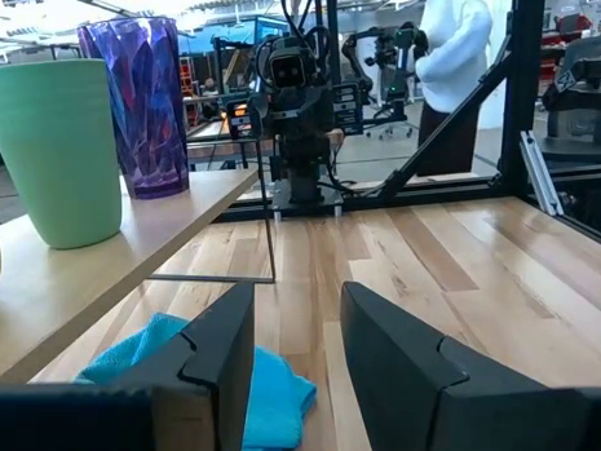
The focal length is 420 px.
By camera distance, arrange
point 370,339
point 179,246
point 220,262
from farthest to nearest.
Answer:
point 220,262 > point 179,246 > point 370,339

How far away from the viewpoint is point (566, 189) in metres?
0.742

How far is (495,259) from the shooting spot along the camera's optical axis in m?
0.549

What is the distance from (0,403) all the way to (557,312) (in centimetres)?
48.8

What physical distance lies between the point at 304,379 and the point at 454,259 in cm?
29.3

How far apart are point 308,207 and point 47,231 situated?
1.716ft

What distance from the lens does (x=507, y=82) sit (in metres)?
0.705

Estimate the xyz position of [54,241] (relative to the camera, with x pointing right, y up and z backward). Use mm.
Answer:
(-175, -11, -284)

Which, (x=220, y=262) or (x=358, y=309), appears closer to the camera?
(x=358, y=309)

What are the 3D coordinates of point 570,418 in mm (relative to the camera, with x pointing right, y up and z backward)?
(24, -18, -40)

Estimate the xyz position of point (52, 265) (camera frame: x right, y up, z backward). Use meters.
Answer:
(-0.161, -0.026, -0.257)

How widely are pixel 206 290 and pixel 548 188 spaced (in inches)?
21.86

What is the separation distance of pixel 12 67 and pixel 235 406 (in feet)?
0.833

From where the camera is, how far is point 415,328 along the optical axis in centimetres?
7.9

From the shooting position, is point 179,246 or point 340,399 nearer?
point 179,246

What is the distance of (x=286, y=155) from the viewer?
2.433 ft

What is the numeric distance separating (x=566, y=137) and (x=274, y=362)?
296.3cm

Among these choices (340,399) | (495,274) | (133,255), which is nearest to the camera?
(133,255)

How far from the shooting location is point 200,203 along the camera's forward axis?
1.218 feet

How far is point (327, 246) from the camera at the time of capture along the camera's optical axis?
0.638 metres

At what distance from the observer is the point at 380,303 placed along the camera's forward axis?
9.3cm

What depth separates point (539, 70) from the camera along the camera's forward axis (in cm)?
69.1

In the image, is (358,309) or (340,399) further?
(340,399)
